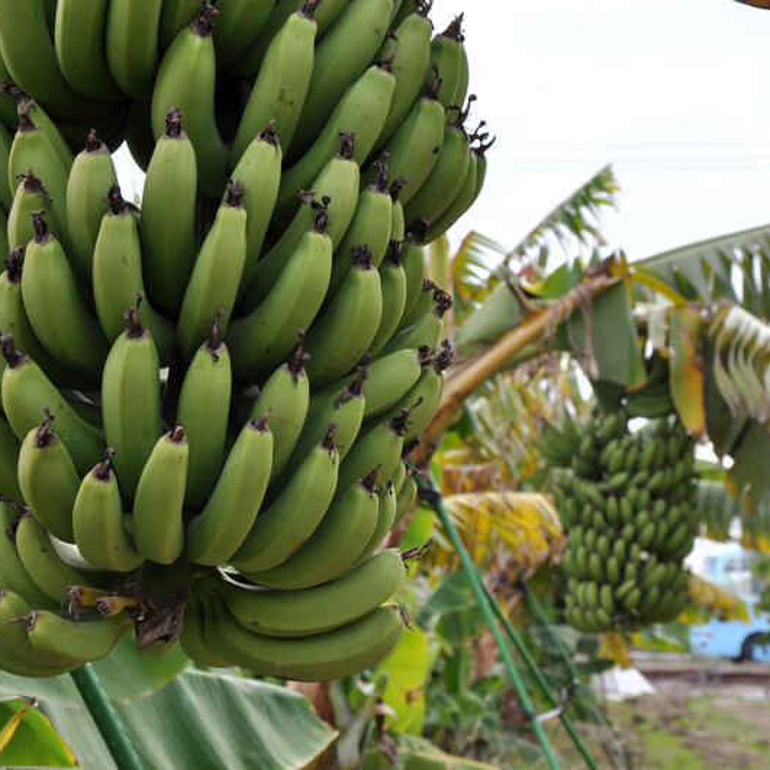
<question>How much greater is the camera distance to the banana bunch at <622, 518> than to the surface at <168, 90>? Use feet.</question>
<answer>Looks like 8.7 ft.</answer>
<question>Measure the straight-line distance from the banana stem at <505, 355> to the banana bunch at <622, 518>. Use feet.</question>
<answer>roughly 3.9 ft</answer>
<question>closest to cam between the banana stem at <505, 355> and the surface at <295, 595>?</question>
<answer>The closer one is the surface at <295, 595>.</answer>
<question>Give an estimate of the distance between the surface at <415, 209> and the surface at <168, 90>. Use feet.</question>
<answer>Roughly 1.4 ft in a straight line.</answer>
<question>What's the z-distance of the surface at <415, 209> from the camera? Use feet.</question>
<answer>7.1 ft from the camera.</answer>
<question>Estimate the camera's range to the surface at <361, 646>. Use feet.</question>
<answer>About 6.7 ft.</answer>
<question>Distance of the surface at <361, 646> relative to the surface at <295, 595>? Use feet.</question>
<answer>That's roughly 0.4 ft.</answer>
